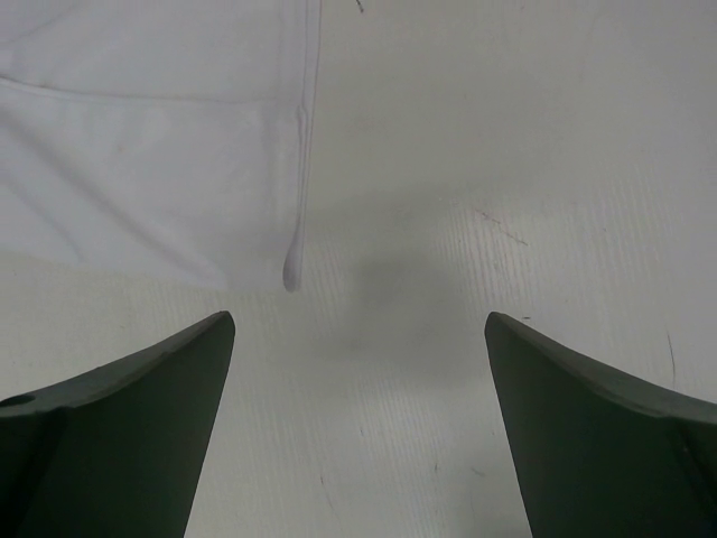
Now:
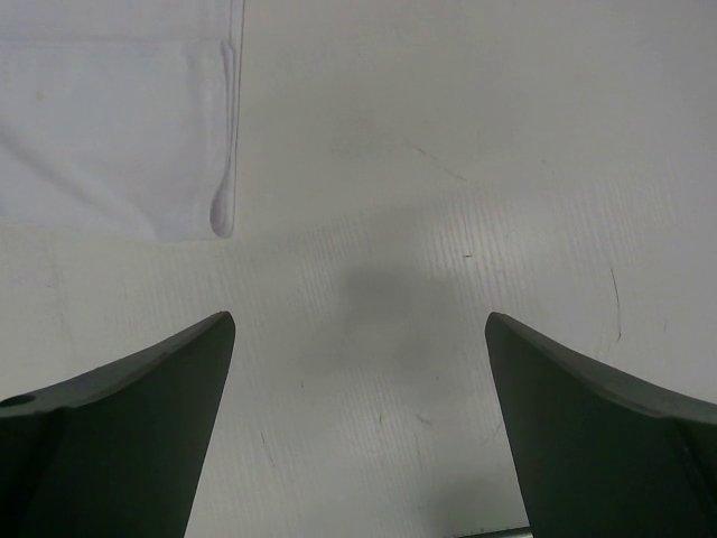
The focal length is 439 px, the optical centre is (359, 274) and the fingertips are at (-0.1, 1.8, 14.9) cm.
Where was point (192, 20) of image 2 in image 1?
[267, 84]
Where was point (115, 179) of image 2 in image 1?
[190, 231]
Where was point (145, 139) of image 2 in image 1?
[219, 194]
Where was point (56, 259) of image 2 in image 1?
[130, 303]
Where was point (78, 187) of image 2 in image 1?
[154, 237]
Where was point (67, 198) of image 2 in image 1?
[143, 247]
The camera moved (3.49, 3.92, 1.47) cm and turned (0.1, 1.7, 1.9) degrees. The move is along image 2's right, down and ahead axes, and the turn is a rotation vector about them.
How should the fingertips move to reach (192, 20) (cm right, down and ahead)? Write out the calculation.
Same point in image 1: (267, 84)
Lens distortion: small
With the camera's turn undone = (267, 84) rotated by (-0.1, -1.7, -1.9) degrees = (247, 87)
Shift in y = 87 - 20 = 67 px
Pixels from centre = 87 - 274 = -187 px
Depth = (focal length × move down - pixels from centre × move ahead) / shift = (439 × 3.92 - (-187) × 1.47) / 67 = (1720.88 - (-274.89)) / 67 = 1995.77 / 67 = 29.8 cm
Right of the camera ≈ -11.6 cm
Down from the camera ≈ -17.4 cm
Offset = (right, down, depth) - fingertips = (-11.6, -17.4, 29.8) - (-0.1, 1.8, 14.9) = (-11.5, -19.2, 14.9) cm
Between the fingers? no
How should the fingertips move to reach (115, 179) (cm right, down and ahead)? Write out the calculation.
Same point in image 1: (190, 231)
Lens distortion: small
With the camera's turn undone = (190, 231) rotated by (-0.1, -1.7, -1.9) degrees = (174, 237)
Shift in x = 174 - 115 = 59 px
Pixels from centre = 174 - 359 = -185 px
Depth = (focal length × move right - pixels from centre × move ahead) / shift = (439 × 3.49 - (-185) × 1.47) / 59 = (1532.11 - (-271.95)) / 59 = 1804.06 / 59 = 30.6 cm
Right of the camera ≈ -17.3 cm
Down from the camera ≈ -6.7 cm
Offset = (right, down, depth) - fingertips = (-17.3, -6.7, 30.6) - (-0.1, 1.8, 14.9) = (-17.2, -8.5, 15.7) cm
Between the fingers? no
